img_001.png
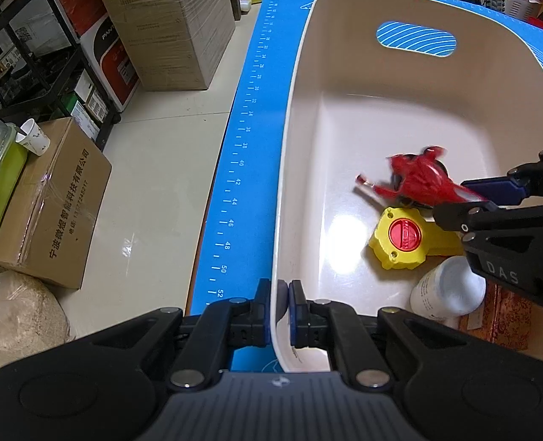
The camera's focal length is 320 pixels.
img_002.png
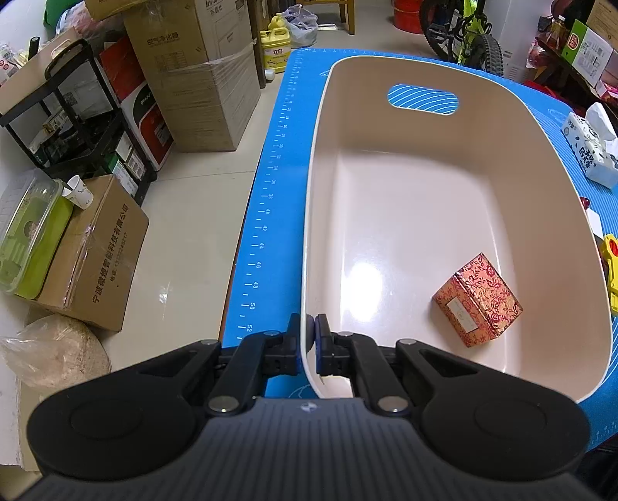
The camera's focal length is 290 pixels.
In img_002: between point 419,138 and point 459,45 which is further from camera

Point 459,45.

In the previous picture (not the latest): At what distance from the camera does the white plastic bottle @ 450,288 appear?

6.6 inches.

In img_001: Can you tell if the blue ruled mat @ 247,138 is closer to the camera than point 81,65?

Yes.

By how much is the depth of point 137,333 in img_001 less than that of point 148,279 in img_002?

27.2 inches.

